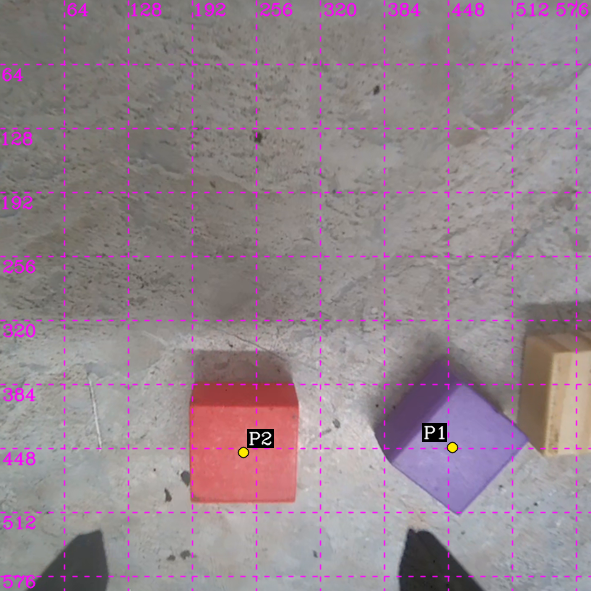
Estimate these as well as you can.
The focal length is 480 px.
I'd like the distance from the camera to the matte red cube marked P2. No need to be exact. roughly 5 inches
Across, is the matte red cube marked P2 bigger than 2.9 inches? no
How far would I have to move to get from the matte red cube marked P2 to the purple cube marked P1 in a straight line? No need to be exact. roughly 2 inches
